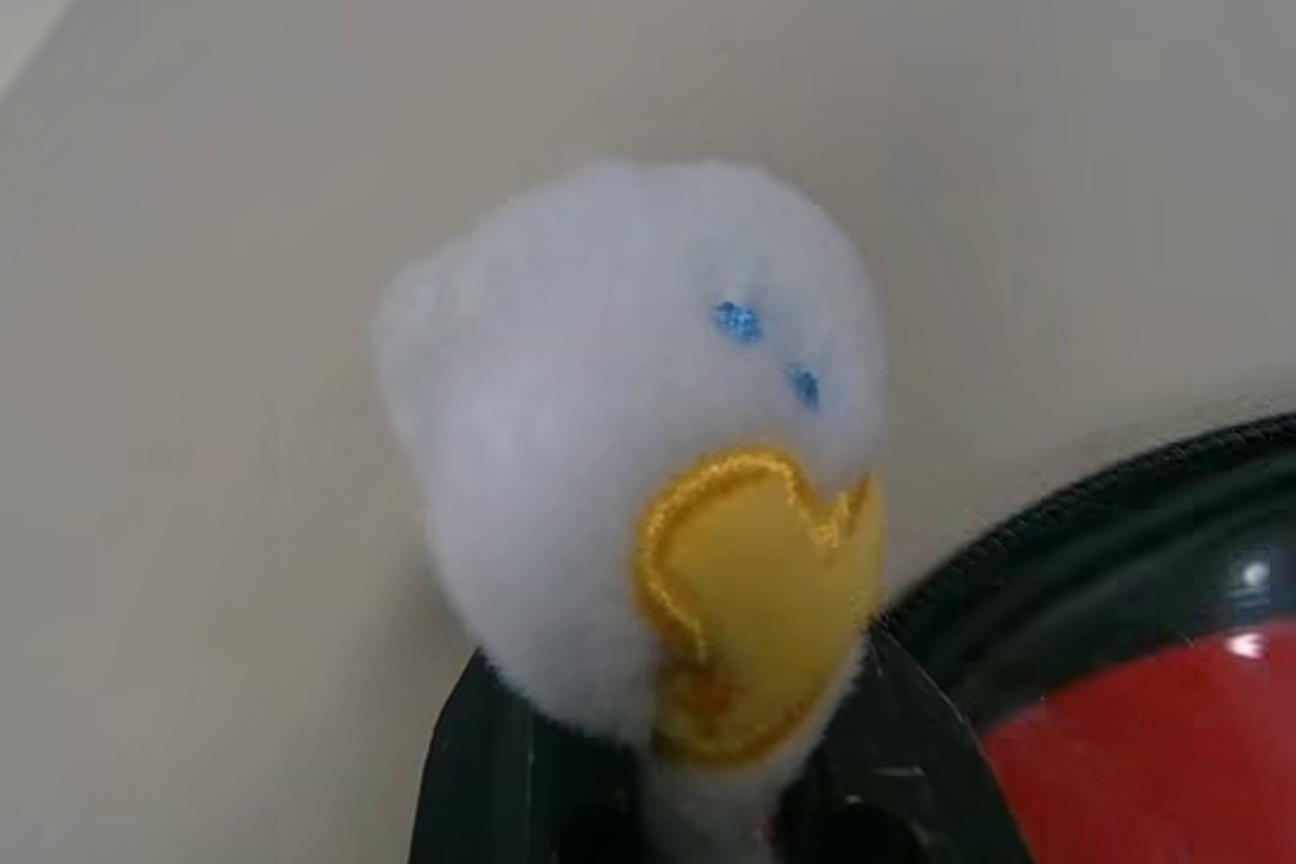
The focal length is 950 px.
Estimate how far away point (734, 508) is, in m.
0.060
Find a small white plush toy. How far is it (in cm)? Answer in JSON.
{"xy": [634, 374], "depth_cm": 6.3}
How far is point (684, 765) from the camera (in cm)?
6.6
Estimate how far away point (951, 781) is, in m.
0.065
